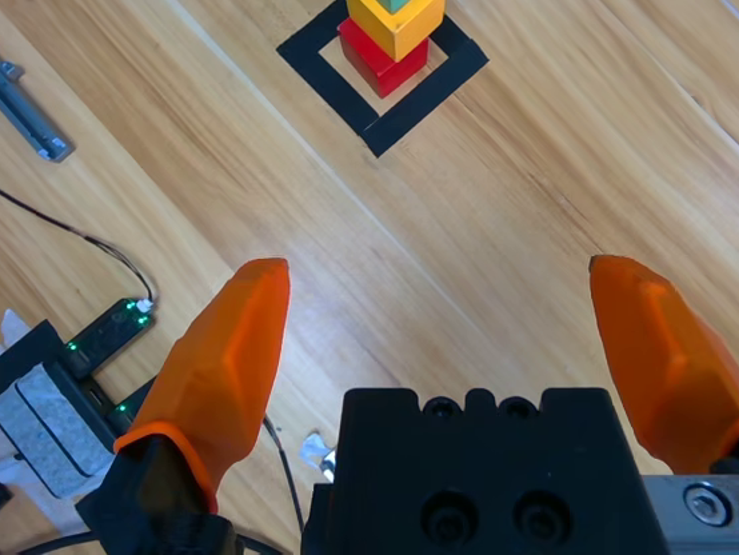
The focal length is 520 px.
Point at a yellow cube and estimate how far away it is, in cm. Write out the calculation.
Pixel: (400, 31)
Endpoints: (351, 17), (442, 20)
Size in pixels = √((442 - 351)² + (20 - 17)²) = 91 px
Physical size ≈ 5.3 cm
Depth = focal length · physical size / size in pixels = 520 · 5.3 / 91 = 30.3 cm
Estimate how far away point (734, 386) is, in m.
0.096
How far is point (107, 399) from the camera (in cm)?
32.8
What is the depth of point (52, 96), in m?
0.343
